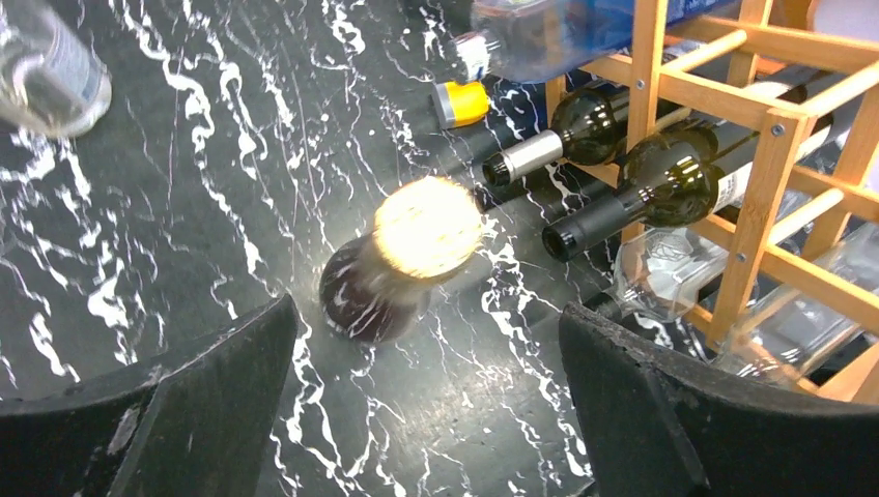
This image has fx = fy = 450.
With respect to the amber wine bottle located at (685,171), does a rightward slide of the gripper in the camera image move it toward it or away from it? toward it
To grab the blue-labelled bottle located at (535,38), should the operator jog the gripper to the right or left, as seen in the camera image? right
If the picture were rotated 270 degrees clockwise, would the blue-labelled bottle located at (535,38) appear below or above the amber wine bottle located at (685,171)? below
